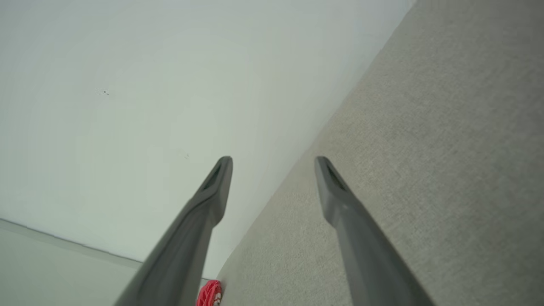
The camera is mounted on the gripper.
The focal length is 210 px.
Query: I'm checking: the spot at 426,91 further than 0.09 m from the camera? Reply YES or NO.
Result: YES.
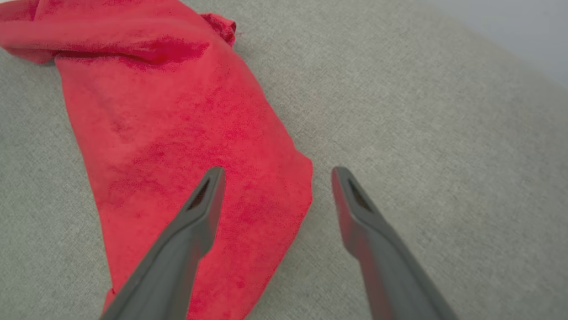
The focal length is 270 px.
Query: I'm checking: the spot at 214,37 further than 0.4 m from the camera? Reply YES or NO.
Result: NO.
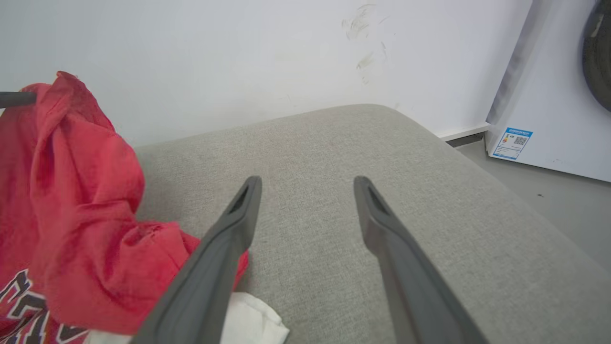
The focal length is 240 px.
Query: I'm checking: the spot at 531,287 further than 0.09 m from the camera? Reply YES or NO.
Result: YES.
